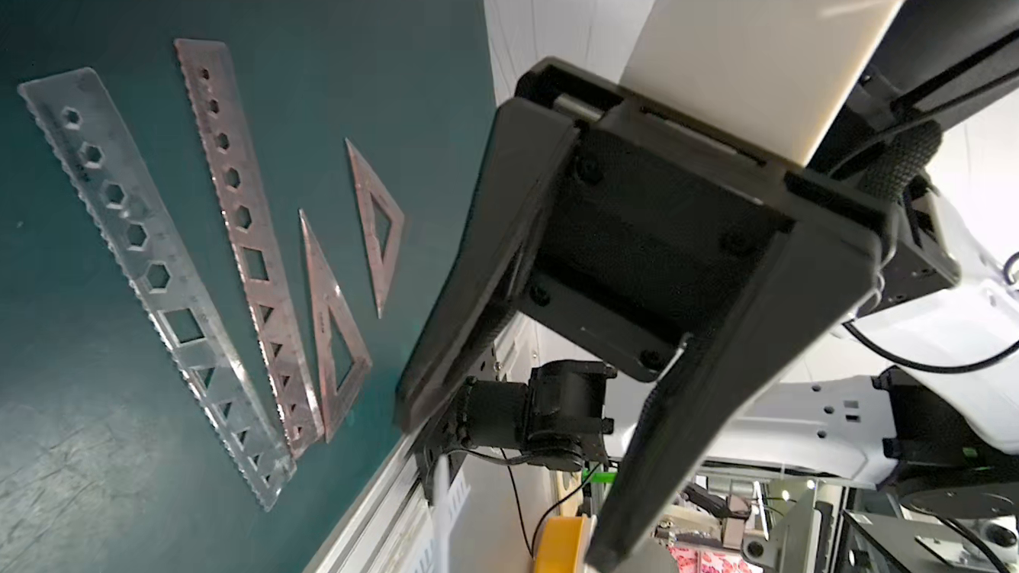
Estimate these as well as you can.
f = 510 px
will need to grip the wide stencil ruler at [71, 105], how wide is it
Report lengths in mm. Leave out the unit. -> 28
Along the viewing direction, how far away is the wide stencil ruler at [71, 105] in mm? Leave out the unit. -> 189
